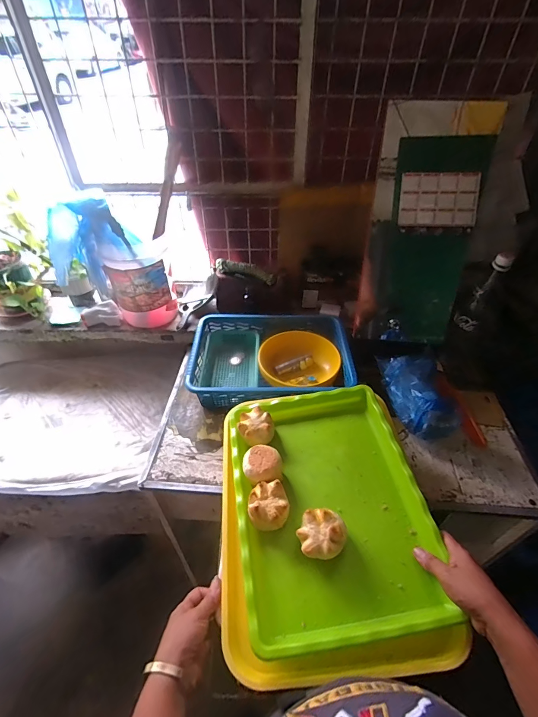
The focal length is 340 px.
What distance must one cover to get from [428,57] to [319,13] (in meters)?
0.224

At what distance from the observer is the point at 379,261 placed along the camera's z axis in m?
1.841

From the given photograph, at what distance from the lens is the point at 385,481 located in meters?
0.561

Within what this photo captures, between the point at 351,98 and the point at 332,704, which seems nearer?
the point at 332,704

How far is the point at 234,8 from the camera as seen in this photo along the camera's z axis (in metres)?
0.590

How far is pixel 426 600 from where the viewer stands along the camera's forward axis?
0.453 m

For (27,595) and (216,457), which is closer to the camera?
(216,457)

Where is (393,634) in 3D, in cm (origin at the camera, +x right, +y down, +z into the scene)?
(14.8, 32.9, 41.0)

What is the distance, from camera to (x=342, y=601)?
46.1 cm

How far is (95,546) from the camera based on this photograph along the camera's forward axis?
1124 millimetres

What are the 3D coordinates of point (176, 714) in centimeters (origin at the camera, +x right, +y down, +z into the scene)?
(-9.3, 35.9, 34.7)

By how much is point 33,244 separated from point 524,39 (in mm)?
1108

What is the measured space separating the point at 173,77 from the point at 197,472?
753 mm

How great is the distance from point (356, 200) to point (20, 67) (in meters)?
0.728

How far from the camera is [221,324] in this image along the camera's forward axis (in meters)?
0.880

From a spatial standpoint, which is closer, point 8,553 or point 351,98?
point 351,98

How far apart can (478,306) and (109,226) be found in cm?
82.1

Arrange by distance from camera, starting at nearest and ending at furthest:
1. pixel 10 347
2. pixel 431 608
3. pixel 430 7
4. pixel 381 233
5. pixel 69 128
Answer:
pixel 431 608
pixel 430 7
pixel 69 128
pixel 10 347
pixel 381 233

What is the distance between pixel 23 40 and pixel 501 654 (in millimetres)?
1142

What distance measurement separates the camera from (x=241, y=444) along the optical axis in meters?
0.599

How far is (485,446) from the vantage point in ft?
2.263

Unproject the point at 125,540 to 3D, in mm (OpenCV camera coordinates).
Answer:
(-474, 599, 1134)

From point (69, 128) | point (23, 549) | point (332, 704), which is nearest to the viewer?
point (332, 704)
